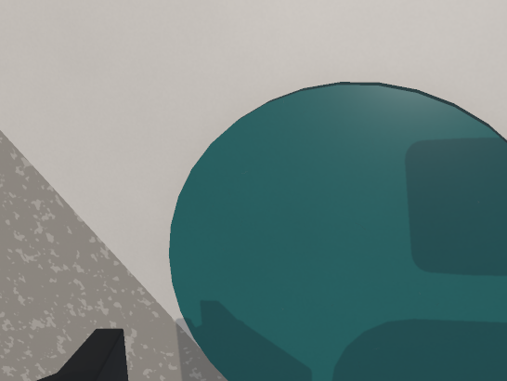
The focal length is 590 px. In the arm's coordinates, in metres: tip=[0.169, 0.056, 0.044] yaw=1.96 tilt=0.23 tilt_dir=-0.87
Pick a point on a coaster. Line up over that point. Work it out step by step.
Coaster: pixel (370, 260)
Going straight down, the gripper lands at: (375, 294)
Offset right in the picture ≈ -0.003 m
Offset up in the picture ≈ 0.010 m
Picture right, in the arm's axes = (cos(yaw), sin(yaw)) = (cos(1.96), sin(1.96)) = (-0.379, 0.925)
Picture up, in the arm's axes = (-sin(yaw), cos(yaw)) = (-0.925, -0.379)
Move = offset right × picture right + offset up × picture up = -0.003 × (-0.379, 0.925) + 0.010 × (-0.925, -0.379) = (-0.008, -0.007) m
Goal = tip + move = (0.169, 0.056) + (-0.008, -0.007) = (0.161, 0.049) m
Distance to move = √((-0.008)² + (-0.007)²) = 0.011 m
Lined up to begin with (within 0.02 m)? 0.011 < 0.02, so yes
